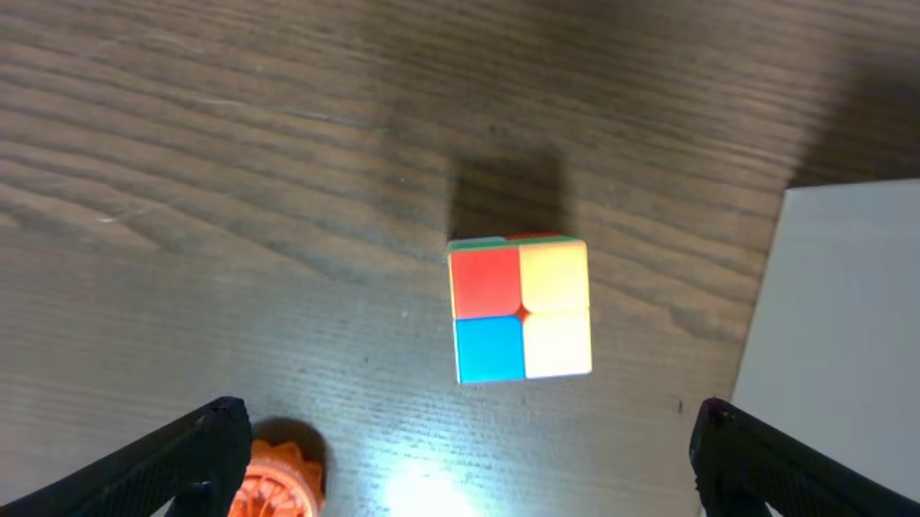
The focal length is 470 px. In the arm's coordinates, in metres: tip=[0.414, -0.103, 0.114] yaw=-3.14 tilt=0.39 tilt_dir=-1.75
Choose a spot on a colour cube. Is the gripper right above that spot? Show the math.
Colour cube: at (519, 275)
Where the gripper would land: (442, 313)
Gap right in the picture ≈ 0.025 m
Gap up in the picture ≈ 0.023 m
Picture right, in the arm's axes = (cos(yaw), sin(yaw)) = (cos(-3.14), sin(-3.14)) = (-1.000, -0.002)
Picture up, in the arm's axes = (-sin(yaw), cos(yaw)) = (0.002, -1.000)
Move = gap right × picture right + gap up × picture up = 0.025 × (-1.000, -0.002) + 0.023 × (0.002, -1.000) = (-0.025, -0.023) m
Goal = tip + move = (0.414, -0.103) + (-0.025, -0.023) = (0.389, -0.126) m
Length of the move = √((-0.025)² + (-0.023)²) = 0.034 m
Lined up (within 0.02 m)? 0.034 ≥ 0.02, so no
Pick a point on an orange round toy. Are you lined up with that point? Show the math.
Orange round toy: at (279, 493)
Where the gripper would land: (442, 313)
Gap right in the picture ≈ -0.069 m
Gap up in the picture ≈ -0.074 m
Picture right, in the arm's axes = (cos(yaw), sin(yaw)) = (cos(-3.14), sin(-3.14)) = (-1.000, -0.002)
Picture up, in the arm's axes = (-sin(yaw), cos(yaw)) = (0.002, -1.000)
Move = gap right × picture right + gap up × picture up = -0.069 × (-1.000, -0.002) + (-0.074) × (0.002, -1.000) = (0.069, 0.074) m
Goal = tip + move = (0.414, -0.103) + (0.069, 0.074) = (0.483, -0.029) m
Length of the move = √(0.069² + 0.074²) = 0.101 m
Lined up (within 0.02 m)? 0.101 ≥ 0.02, so no
